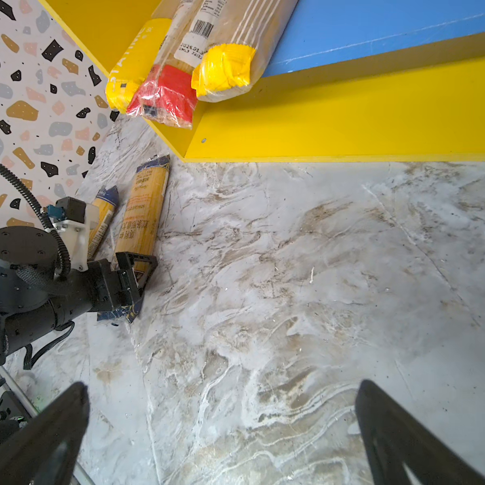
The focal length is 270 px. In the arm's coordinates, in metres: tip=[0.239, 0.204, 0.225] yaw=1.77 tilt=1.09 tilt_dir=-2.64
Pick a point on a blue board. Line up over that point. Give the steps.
Blue board: at (335, 31)
Spot straight below the gripper: (333, 407)
Gap right in the picture: about 0.084 m
Gap up in the picture: about 0.265 m
Picture right, in the arm's axes = (cos(yaw), sin(yaw)) = (cos(1.77), sin(1.77)) = (-0.198, 0.980)
Picture up, in the arm's axes = (-sin(yaw), cos(yaw)) = (-0.980, -0.198)
Move = gap right * picture right + gap up * picture up = 0.084 * (-0.198, 0.980) + 0.265 * (-0.980, -0.198) = (-0.276, 0.030) m
Goal = tip + move = (0.239, 0.204) + (-0.276, 0.030) = (-0.037, 0.234) m
Length of the move = sqrt((-0.276)^2 + 0.030^2) = 0.278 m
Already lined up (within 0.02 m)? 0.278 >= 0.02, so no
